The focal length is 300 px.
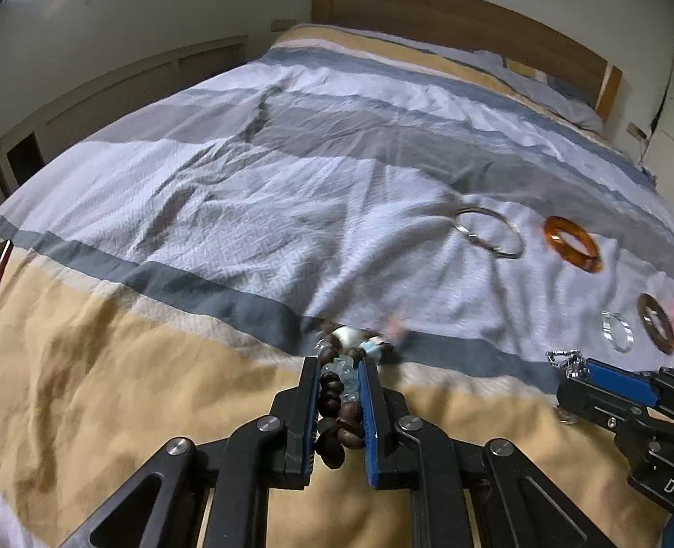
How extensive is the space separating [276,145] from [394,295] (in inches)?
8.62

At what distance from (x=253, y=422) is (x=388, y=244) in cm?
14.8

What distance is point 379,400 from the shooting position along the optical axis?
9.0 cm

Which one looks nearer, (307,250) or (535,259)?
(307,250)

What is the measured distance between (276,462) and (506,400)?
0.120m

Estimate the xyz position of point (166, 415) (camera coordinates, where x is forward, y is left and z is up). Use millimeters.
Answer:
(114, 82, -67)

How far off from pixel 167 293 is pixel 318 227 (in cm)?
10.9

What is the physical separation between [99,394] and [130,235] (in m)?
0.119

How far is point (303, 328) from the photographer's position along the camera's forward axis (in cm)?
15.2

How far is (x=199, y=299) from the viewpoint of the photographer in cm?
15.6

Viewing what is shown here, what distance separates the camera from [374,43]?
983 millimetres

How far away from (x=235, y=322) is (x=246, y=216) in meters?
0.087

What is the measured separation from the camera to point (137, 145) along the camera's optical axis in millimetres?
294

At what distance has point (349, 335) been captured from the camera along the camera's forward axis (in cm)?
14.7

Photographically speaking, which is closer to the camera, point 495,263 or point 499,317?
point 499,317

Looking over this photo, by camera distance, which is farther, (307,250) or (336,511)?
(307,250)

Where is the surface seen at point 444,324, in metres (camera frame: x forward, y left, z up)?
(0.161, -0.062, -0.028)

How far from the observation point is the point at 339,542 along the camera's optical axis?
0.085 metres

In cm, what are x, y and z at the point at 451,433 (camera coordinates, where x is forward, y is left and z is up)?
(11.9, -5.5, -7.5)

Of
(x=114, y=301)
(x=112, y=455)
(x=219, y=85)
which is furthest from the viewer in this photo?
(x=219, y=85)

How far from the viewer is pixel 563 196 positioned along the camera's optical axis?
0.304 m

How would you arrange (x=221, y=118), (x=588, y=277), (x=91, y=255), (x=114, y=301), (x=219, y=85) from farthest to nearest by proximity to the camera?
(x=219, y=85) > (x=221, y=118) > (x=588, y=277) > (x=91, y=255) > (x=114, y=301)

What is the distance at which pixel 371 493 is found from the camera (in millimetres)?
101
